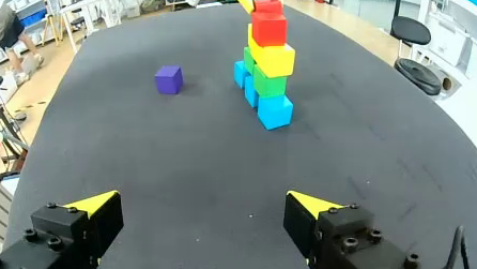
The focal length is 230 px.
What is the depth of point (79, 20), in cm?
276.5
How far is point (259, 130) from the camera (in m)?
0.256
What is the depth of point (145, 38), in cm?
52.6
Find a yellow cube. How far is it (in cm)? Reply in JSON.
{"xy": [274, 59], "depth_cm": 22.0}
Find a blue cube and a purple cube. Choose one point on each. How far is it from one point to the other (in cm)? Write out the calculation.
Blue cube: pixel (276, 109), depth ≈ 24.3 cm
Purple cube: pixel (169, 75), depth ≈ 30.9 cm
Offset in the image plane ≈ 13.9 cm
Depth offset = 30.9 − 24.3 = 6.6 cm
Distance = √(offset in the image plane² + depth offset²) = √(13.9² + 6.6²) = 15.4 cm
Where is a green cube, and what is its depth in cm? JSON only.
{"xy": [266, 86], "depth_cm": 24.1}
